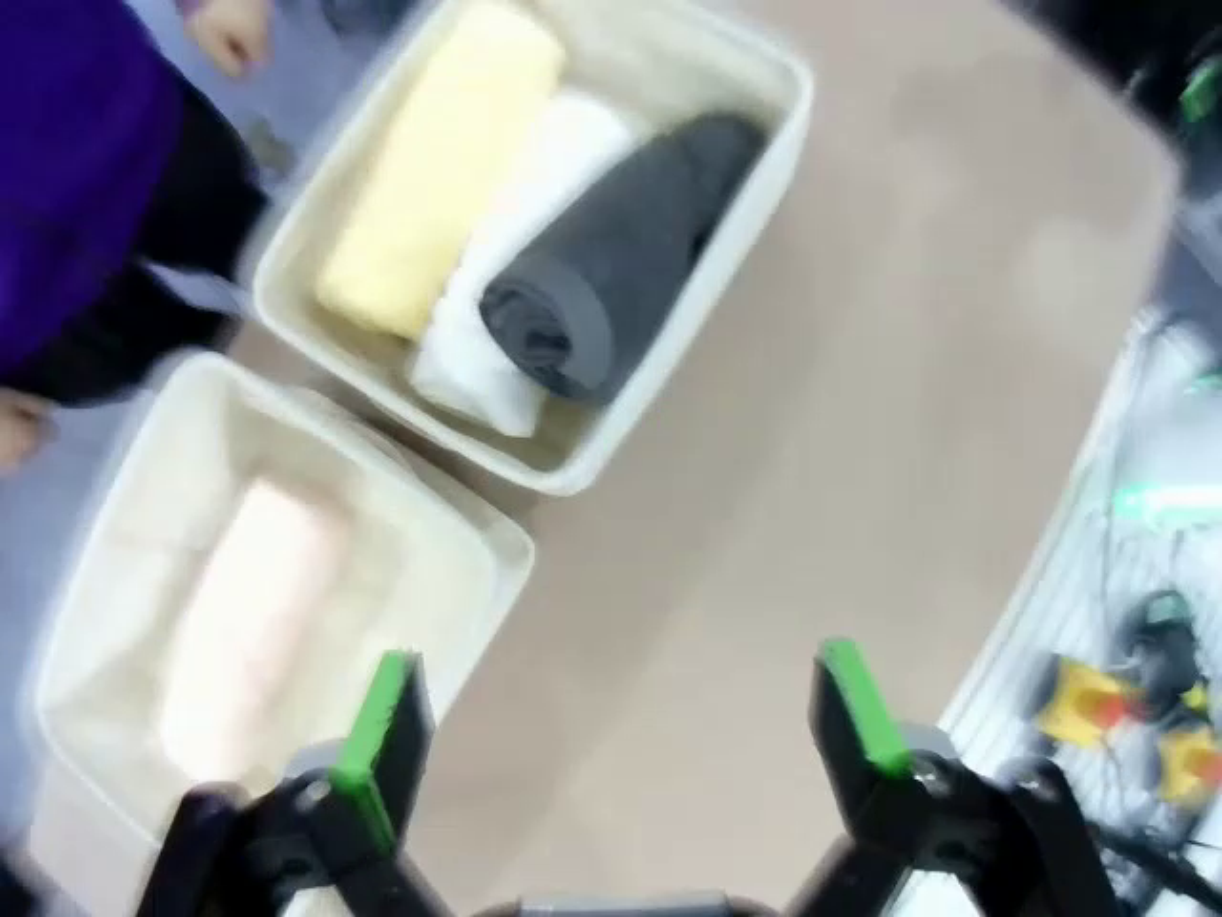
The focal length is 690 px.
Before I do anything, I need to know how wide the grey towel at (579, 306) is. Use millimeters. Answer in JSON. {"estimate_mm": 69}
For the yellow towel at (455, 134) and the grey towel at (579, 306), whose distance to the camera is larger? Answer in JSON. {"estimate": "yellow towel"}
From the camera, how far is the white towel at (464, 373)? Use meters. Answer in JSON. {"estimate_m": 0.380}
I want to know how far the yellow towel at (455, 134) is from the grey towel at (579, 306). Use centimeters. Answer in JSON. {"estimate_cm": 17.6}
